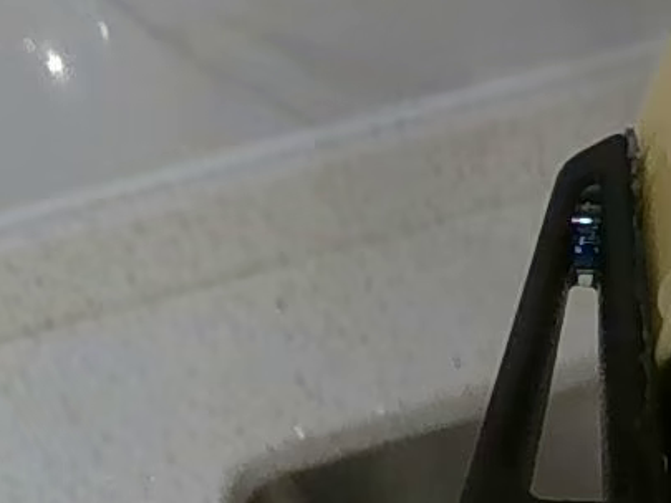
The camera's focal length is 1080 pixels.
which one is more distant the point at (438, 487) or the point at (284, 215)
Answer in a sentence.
In terms of distance to the camera, between the point at (438, 487) and the point at (284, 215) the larger belongs to the point at (284, 215).

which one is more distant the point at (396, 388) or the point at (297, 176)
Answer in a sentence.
In terms of distance to the camera, between the point at (396, 388) and the point at (297, 176) the larger belongs to the point at (297, 176).

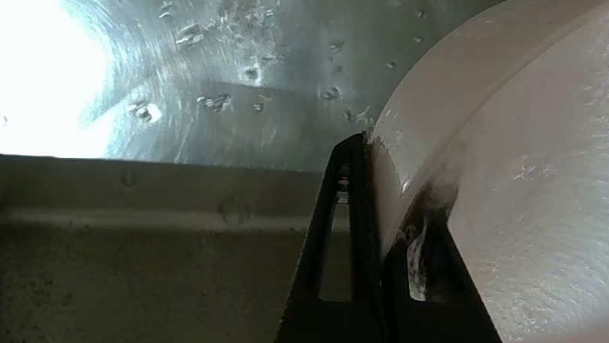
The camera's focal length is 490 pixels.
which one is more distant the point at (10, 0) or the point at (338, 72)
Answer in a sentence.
In terms of distance to the camera, between the point at (10, 0) and the point at (338, 72) the larger belongs to the point at (338, 72).

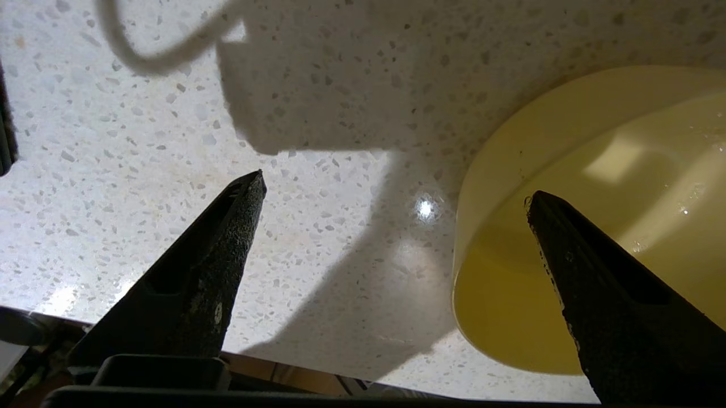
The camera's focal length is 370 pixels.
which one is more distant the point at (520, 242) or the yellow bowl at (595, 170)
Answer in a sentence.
In terms of distance to the camera, between the point at (520, 242) and the yellow bowl at (595, 170) the larger belongs to the point at (520, 242).

